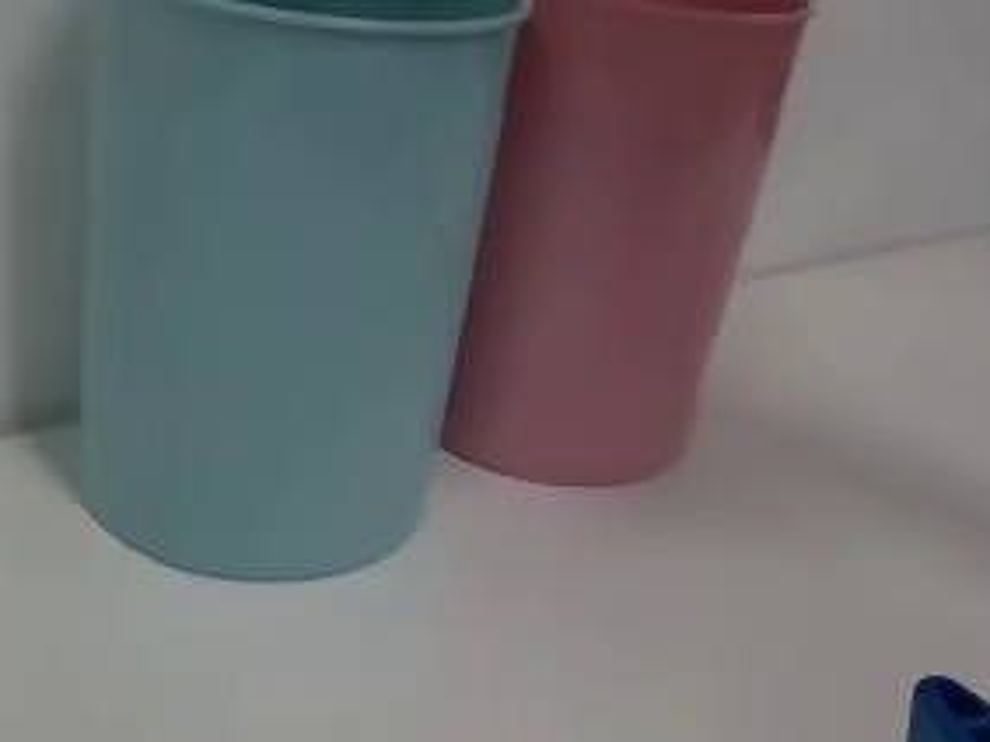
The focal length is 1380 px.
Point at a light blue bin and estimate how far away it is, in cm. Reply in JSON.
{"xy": [285, 190], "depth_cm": 43.8}
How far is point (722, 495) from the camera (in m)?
0.605
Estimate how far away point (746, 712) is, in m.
0.465
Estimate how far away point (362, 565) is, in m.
0.517
